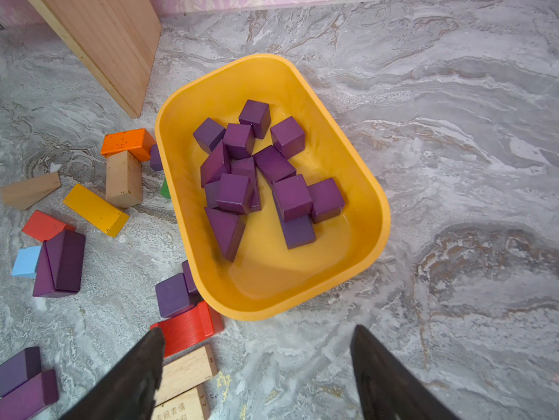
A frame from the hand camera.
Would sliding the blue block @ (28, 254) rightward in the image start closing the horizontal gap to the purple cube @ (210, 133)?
yes
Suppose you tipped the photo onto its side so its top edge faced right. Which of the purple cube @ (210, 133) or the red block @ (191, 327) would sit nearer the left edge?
the red block
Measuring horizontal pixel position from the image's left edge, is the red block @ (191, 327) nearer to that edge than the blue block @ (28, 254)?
no
